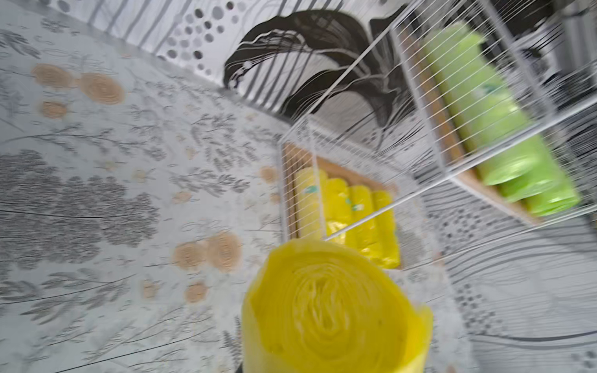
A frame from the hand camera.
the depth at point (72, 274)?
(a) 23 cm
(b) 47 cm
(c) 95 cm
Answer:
a
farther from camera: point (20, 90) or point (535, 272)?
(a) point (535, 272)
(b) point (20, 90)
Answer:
a
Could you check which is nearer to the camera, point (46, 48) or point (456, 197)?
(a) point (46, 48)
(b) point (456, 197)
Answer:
a
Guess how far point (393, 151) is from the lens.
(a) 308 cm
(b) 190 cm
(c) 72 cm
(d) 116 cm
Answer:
c
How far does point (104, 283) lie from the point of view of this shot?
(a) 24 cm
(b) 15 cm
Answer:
a
